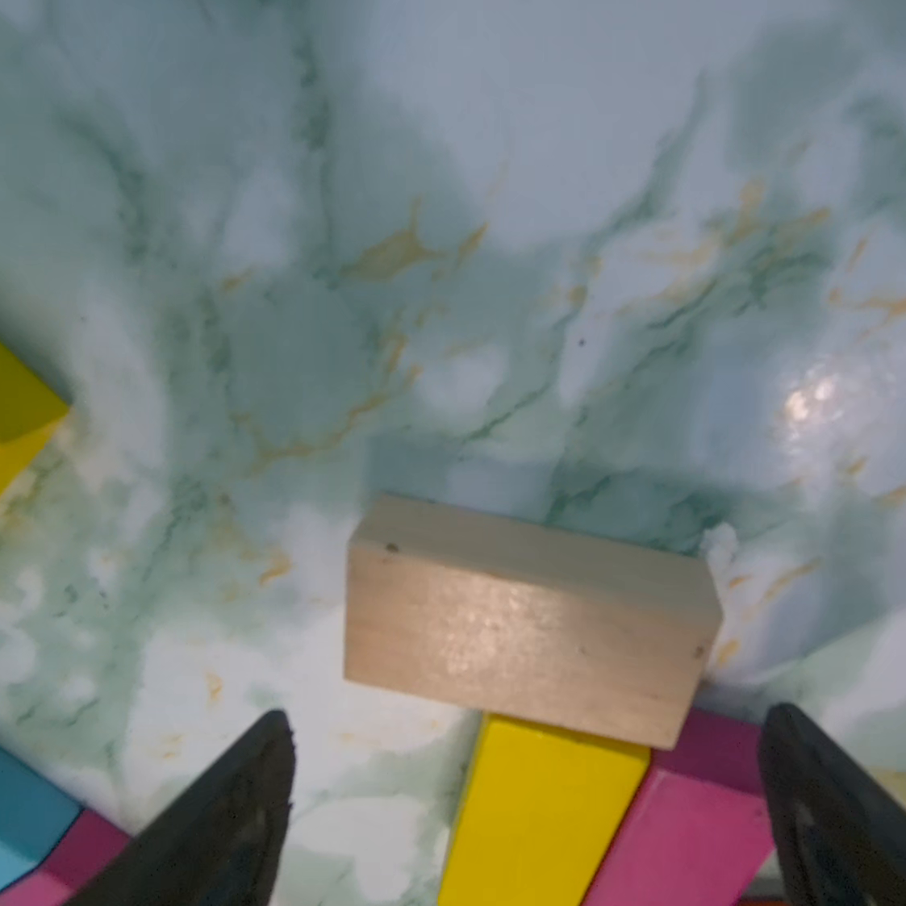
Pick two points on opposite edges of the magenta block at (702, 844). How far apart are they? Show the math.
Physical size ≈ 2.8 cm
Edges: (629, 809), (758, 871)
Size in the image = sqrt((758 - 629)^2 + (871 - 809)^2) = 143 px
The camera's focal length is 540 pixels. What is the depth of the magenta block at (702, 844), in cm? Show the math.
Distance = focal length * physical size / size in the image = 540 * 2.8 / 143 = 10.6 cm
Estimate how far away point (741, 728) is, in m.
0.11
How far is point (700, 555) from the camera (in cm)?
9.7
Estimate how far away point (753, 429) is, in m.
0.09
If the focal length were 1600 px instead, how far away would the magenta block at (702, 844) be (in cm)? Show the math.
Distance = focal length * physical size / size in the image = 1600 * 2.8 / 143 = 31.3 cm
